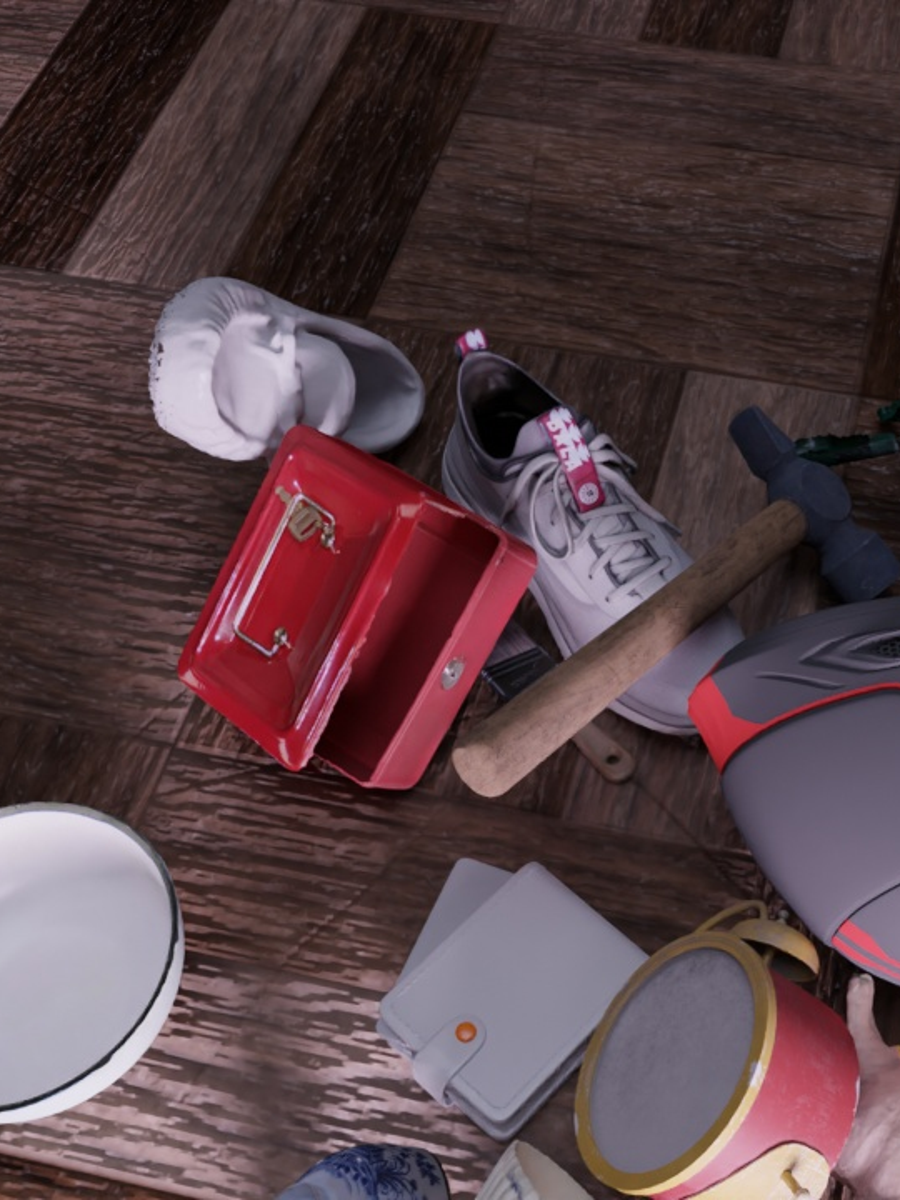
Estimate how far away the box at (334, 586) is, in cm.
81.0
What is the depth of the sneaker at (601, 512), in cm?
85.0
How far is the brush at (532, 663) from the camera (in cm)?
85.7
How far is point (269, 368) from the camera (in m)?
0.818
